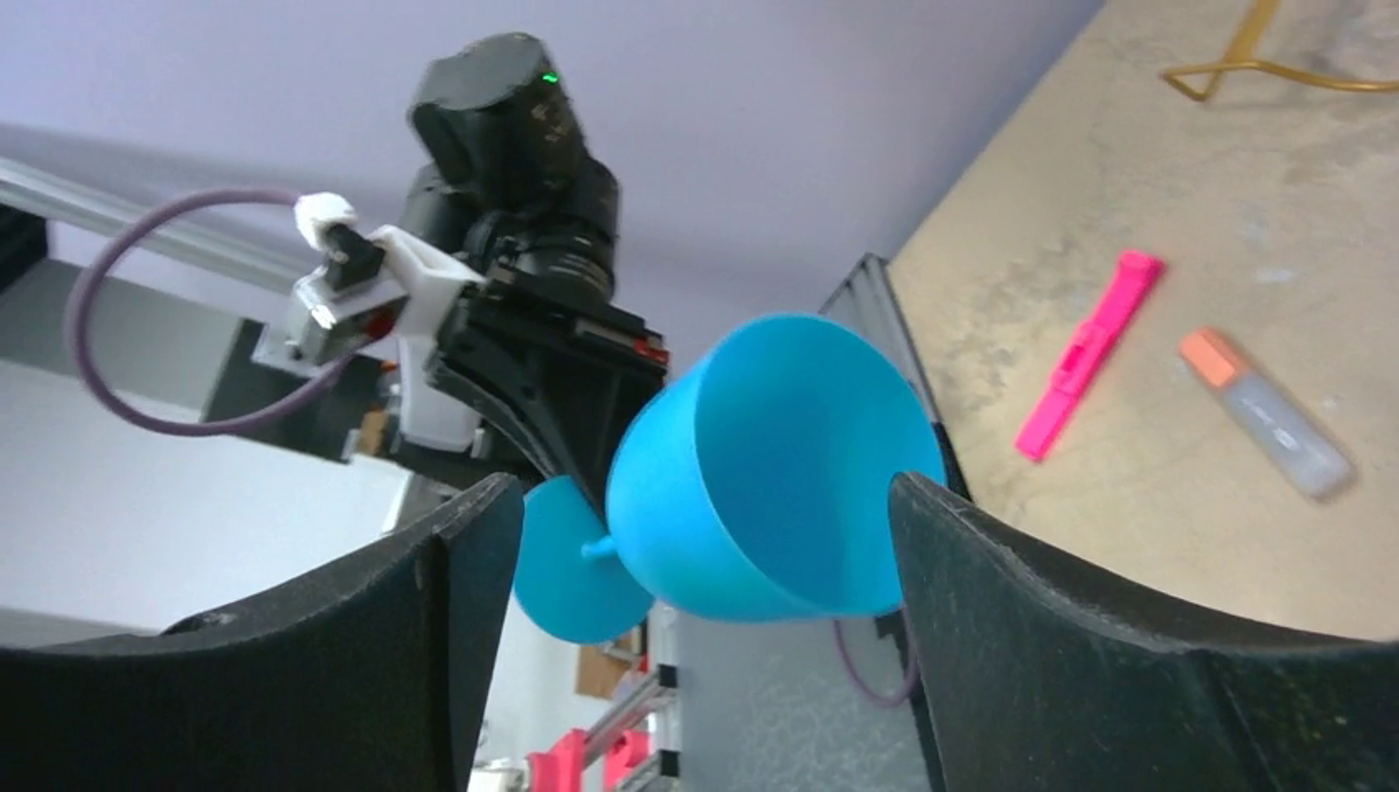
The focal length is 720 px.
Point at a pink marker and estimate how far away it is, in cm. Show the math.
Position in the image: (1139, 268)
Edges: (1023, 452), (1147, 255)
Span in pixels = √((1147 - 1023)² + (452 - 255)²) = 233 px
Real span ≈ 15.7 cm
Depth = focal length · real span / span in pixels = 720 · 15.7 / 233 = 48.5 cm
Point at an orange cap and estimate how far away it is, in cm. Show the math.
Position in the image: (1211, 355)
Edges: (1189, 335), (1232, 378)
Span in pixels = √((1232 - 1189)² + (378 - 335)²) = 61 px
Real span ≈ 3.6 cm
Depth = focal length · real span / span in pixels = 720 · 3.6 / 61 = 42.5 cm
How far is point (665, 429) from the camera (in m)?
0.190
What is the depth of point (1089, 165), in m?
0.563
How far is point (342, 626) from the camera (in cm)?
7.6
